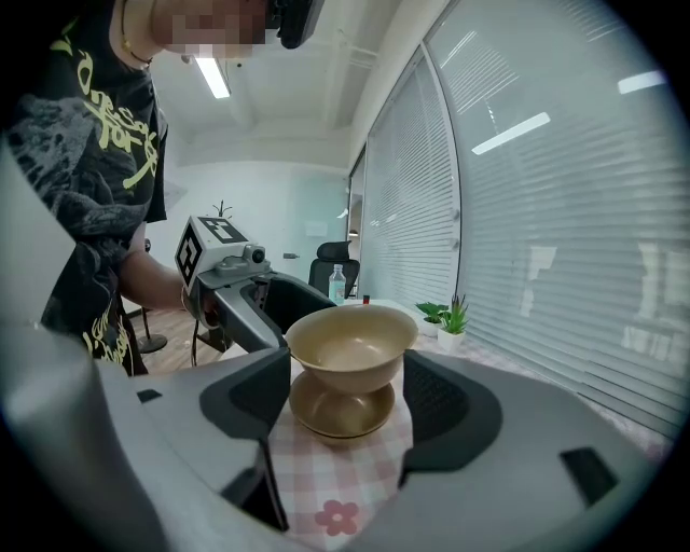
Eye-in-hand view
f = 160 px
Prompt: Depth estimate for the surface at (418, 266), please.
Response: around 0.695 m

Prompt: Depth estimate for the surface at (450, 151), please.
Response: around 0.459 m

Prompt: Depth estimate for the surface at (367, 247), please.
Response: around 1.393 m

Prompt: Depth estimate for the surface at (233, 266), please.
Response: around 0.161 m

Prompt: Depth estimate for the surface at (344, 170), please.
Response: around 2.364 m

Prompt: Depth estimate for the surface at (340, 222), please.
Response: around 2.371 m

